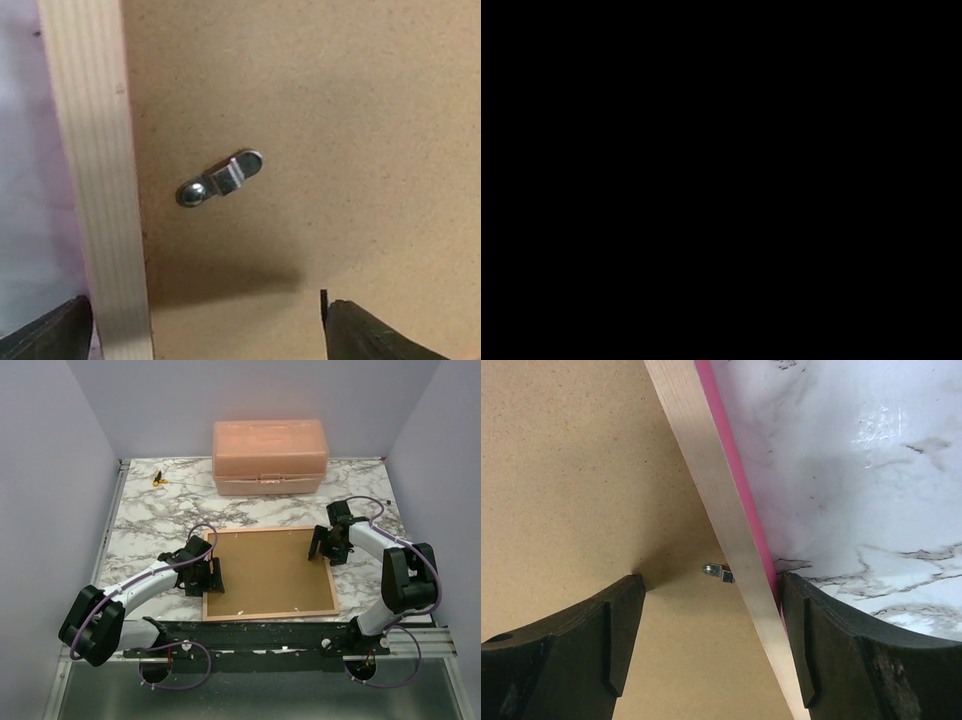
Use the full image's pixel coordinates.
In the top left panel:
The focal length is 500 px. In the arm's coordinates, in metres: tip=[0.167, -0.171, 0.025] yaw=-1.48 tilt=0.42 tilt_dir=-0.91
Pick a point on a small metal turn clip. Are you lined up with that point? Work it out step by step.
Small metal turn clip: pixel (220, 177)
Spot straight below the gripper: (202, 294)
Gap right in the picture ≈ 0.007 m
Gap up in the picture ≈ 0.041 m
Picture right, in the arm's axes = (cos(yaw), sin(yaw)) = (cos(-1.48), sin(-1.48)) = (0.091, -0.996)
Picture up, in the arm's axes = (-sin(yaw), cos(yaw)) = (0.996, 0.091)
Move = gap right * picture right + gap up * picture up = 0.007 * (0.091, -0.996) + 0.041 * (0.996, 0.091) = (0.041, -0.003) m
Target = tip + move = (0.167, -0.171) + (0.041, -0.003) = (0.208, -0.174) m
Length of the move = sqrt(0.041^2 + (-0.003)^2) = 0.041 m
Lined up (within 0.02 m)? 0.041 >= 0.02, so no
